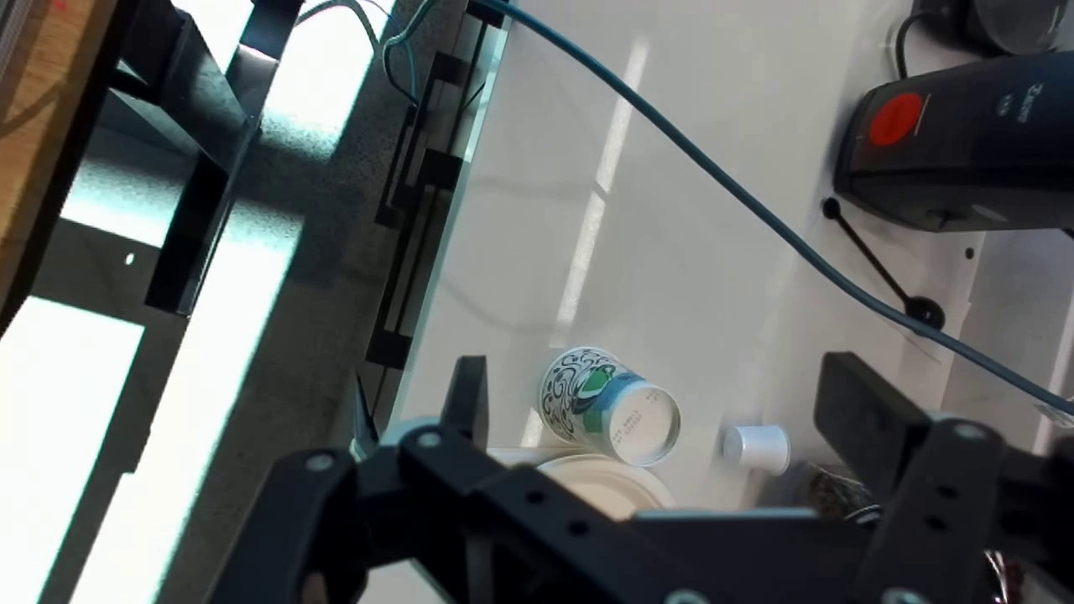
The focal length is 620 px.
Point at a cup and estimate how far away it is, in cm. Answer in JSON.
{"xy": [606, 409], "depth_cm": 44.0}
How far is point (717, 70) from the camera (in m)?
0.576
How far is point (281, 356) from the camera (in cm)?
124.7
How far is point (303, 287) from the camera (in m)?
1.249
